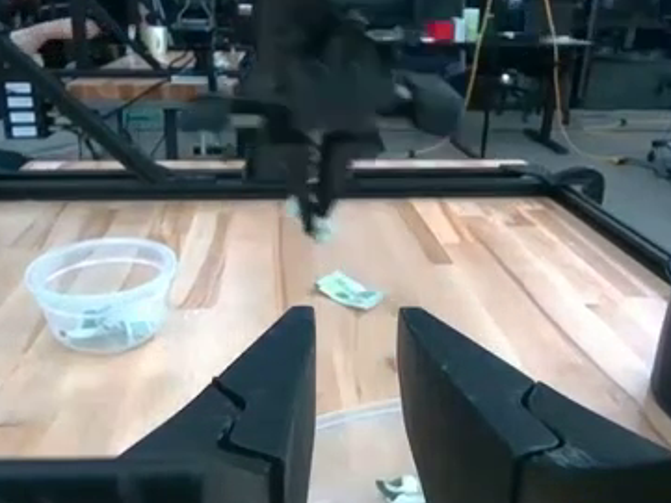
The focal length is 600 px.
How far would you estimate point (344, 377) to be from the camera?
0.410m

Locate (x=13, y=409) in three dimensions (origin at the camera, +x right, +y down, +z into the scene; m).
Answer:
(-0.198, 0.097, 0.365)

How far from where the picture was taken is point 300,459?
0.255 feet

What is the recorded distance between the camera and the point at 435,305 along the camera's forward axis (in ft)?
1.659

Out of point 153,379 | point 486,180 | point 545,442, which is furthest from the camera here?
point 486,180

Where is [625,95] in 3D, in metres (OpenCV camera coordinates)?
(2.125, -1.147, 4.488)

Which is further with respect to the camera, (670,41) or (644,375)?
(670,41)

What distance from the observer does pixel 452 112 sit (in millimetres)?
387

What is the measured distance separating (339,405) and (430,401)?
11.91 inches

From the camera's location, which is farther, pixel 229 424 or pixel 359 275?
pixel 359 275

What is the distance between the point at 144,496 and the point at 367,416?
13.84 inches

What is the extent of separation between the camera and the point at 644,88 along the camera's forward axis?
4458mm

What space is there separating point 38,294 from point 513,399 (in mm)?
397

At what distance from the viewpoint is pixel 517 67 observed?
362.8 centimetres

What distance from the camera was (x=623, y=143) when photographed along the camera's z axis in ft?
14.137

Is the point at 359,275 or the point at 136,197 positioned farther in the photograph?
the point at 136,197

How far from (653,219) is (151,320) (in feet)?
10.287

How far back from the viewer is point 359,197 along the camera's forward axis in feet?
2.498

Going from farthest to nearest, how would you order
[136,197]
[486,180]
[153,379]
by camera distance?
[486,180], [136,197], [153,379]

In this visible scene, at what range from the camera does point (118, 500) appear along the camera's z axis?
0.035m

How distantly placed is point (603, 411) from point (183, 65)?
167.1cm

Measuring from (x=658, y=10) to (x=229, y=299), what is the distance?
4.455m

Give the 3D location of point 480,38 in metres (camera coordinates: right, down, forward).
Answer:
(0.829, -1.228, 3.481)
